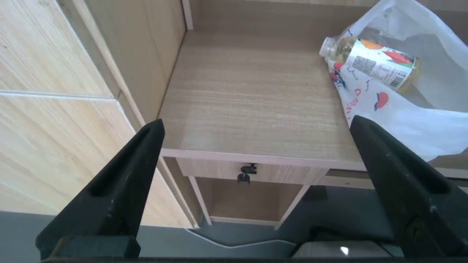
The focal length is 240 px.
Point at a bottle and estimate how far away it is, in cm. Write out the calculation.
Location: (392, 66)
Endpoints: (322, 46), (417, 78)
Size in pixels = √((417 - 322)² + (78 - 46)²) = 100 px
True size ≈ 17.1 cm
Depth = focal length · true size / size in pixels = 240 · 17.1 / 100 = 41.0 cm
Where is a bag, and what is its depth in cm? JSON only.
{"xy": [398, 25], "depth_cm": 45.7}
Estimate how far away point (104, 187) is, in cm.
8.7
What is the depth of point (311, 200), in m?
1.02
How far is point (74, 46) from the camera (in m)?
0.23
